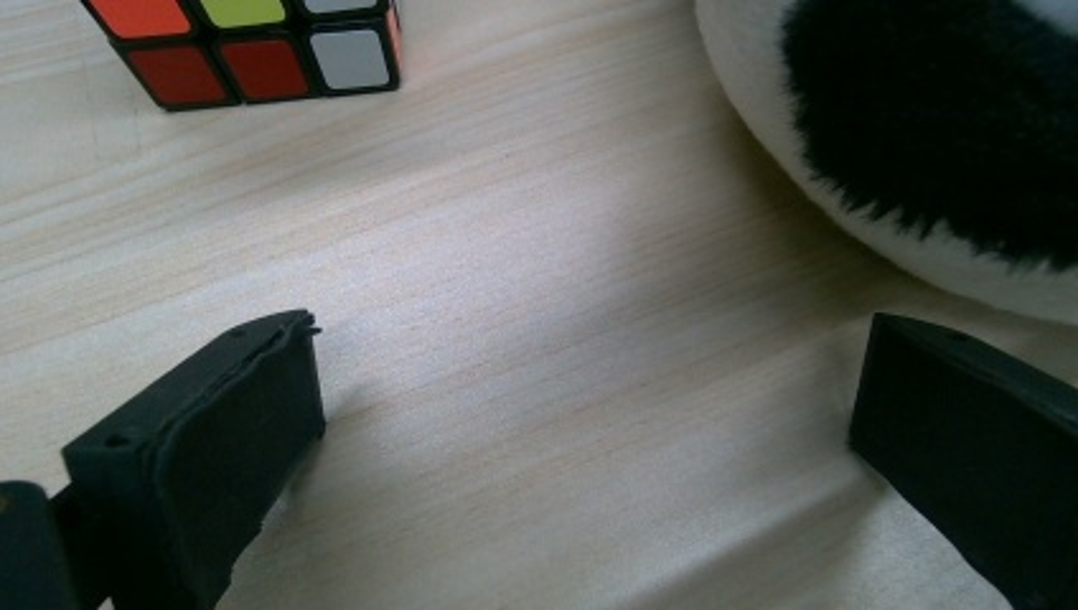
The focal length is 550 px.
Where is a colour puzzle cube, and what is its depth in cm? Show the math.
Location: (212, 52)
Edge pixels: (120, 55), (400, 55)
Span in the image = 400 - 120 = 280 px
Actual span ≈ 5.7 cm
Distance from the camera = focal length * actual span / span in the image = 550 * 5.7 / 280 = 11.2 cm
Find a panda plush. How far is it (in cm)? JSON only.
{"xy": [903, 97], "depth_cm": 5.4}
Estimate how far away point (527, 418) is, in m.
0.097
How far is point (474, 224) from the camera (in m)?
0.115
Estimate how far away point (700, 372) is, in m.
0.101
